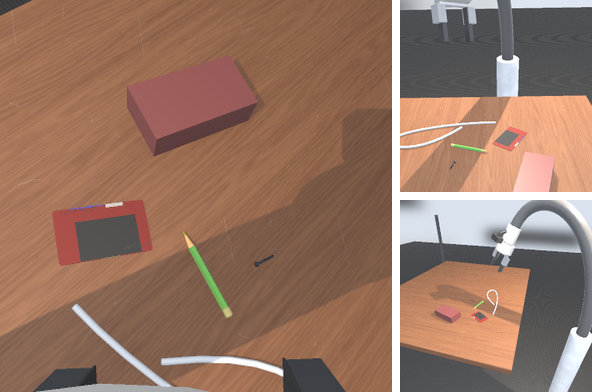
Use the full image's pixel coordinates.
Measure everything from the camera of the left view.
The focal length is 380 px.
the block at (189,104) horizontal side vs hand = Left
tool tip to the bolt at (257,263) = 269 mm
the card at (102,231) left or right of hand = Left
